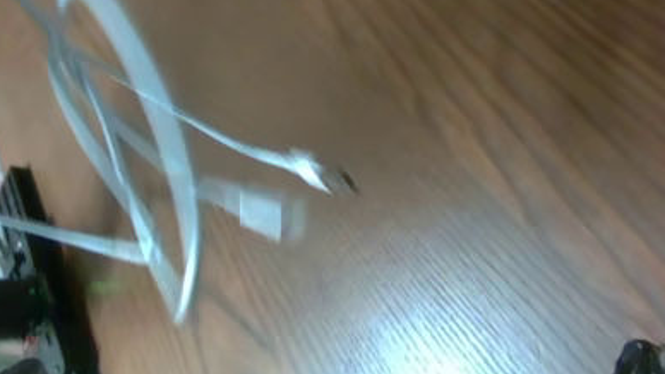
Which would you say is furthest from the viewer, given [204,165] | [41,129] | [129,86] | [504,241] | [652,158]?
[41,129]

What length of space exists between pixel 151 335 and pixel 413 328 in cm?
26.1

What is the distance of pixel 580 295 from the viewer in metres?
0.258

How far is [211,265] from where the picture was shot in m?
0.429

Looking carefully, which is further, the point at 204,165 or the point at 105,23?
the point at 105,23

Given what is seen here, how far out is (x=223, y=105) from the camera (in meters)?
0.446

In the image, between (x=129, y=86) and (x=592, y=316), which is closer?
(x=592, y=316)

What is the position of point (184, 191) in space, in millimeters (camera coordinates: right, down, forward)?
(-125, 4, 466)

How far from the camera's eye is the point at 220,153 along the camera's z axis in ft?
1.449

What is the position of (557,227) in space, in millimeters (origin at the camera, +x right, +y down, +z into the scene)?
(108, 19, 269)

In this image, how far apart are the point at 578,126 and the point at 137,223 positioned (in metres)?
0.383

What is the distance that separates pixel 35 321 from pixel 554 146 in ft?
1.697

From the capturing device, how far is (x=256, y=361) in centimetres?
38.5

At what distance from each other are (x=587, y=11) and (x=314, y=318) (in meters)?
0.232

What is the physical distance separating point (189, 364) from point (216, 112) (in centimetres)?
20.2

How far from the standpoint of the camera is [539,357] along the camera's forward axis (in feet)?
0.869

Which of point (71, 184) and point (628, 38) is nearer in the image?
point (628, 38)

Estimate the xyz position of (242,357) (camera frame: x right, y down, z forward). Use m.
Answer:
(-0.065, 0.123, 0.394)

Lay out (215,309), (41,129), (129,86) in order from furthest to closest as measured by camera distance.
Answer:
1. (41,129)
2. (129,86)
3. (215,309)

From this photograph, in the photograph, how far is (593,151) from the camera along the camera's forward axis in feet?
0.865

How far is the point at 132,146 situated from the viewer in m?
0.529

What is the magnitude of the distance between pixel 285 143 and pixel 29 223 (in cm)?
39.3

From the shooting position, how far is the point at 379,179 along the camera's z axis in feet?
1.113
